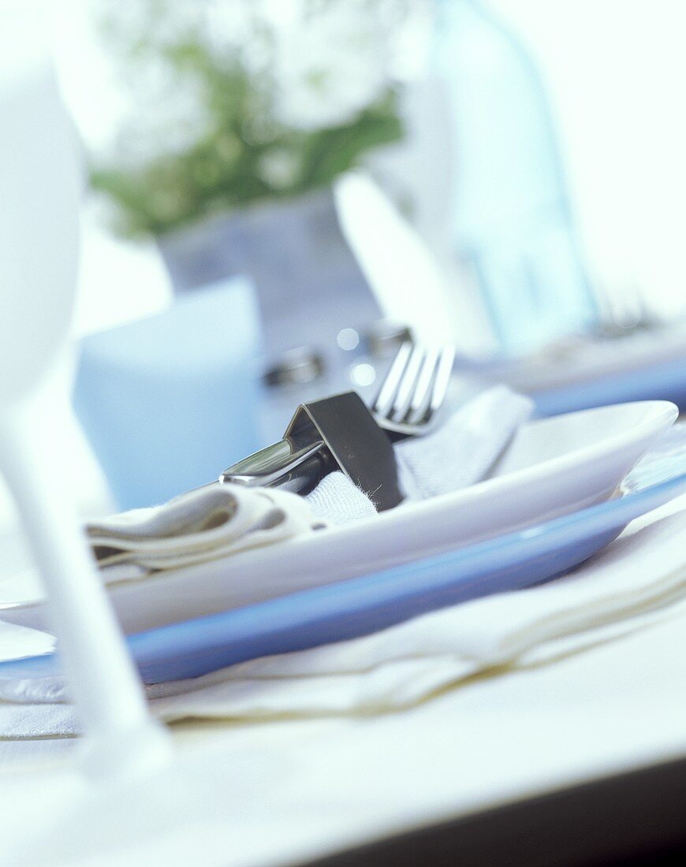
Tell me the distance between the camera and the fork at (x=354, y=425). Use inches. -> 21.5 in
Hey, which is nearer the camera, the white cloth napkin at (x=294, y=514) or the fork tines at (x=415, y=384)? -> the white cloth napkin
Tell me: the point at (x=386, y=687) or the point at (x=344, y=424), which is nearer the camera? -> the point at (x=386, y=687)
So how far away from us is the point at (x=384, y=666) in this picture? Use inches. -> 17.9 in
How far into the scene is the point at (x=40, y=304), counting from the camera? Use inches. -> 16.3 in
